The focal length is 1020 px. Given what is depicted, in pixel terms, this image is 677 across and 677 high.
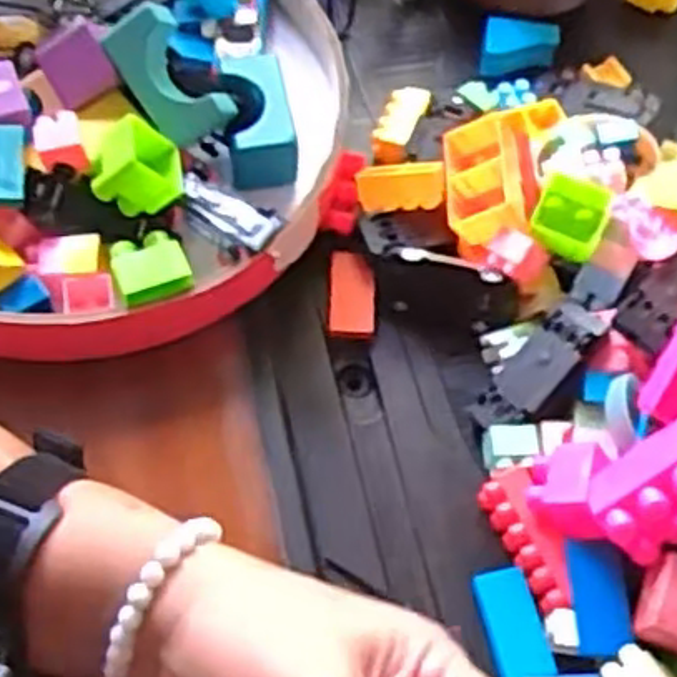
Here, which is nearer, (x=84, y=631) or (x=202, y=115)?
(x=84, y=631)

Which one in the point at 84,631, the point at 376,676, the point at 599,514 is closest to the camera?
the point at 376,676

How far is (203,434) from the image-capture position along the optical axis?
0.440 m

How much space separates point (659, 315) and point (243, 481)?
188mm

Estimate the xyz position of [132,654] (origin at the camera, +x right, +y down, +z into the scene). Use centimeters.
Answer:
(-6.5, 9.9, 32.5)

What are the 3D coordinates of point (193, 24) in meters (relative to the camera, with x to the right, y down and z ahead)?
(-0.074, -0.161, 0.514)

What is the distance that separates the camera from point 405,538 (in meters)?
0.440

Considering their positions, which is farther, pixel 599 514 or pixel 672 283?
pixel 672 283

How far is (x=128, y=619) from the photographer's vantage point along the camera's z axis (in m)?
0.321

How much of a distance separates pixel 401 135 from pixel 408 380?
0.131m

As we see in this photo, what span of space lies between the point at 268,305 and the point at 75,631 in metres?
0.177

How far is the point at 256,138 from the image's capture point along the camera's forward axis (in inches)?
18.03

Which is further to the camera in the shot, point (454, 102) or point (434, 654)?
point (454, 102)

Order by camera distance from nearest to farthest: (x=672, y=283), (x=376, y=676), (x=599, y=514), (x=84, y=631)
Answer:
(x=376, y=676) < (x=84, y=631) < (x=599, y=514) < (x=672, y=283)

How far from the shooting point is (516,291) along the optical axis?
1.562 ft

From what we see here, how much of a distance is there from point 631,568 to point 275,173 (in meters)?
0.229

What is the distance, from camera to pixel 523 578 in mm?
426

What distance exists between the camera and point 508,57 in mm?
561

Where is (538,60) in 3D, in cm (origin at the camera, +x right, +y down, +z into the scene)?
(11.1, -15.4, 56.6)

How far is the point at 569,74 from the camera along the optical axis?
0.560 metres

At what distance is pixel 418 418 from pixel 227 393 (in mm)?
89

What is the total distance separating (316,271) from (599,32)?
0.265 metres

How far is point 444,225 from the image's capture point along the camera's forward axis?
490 mm
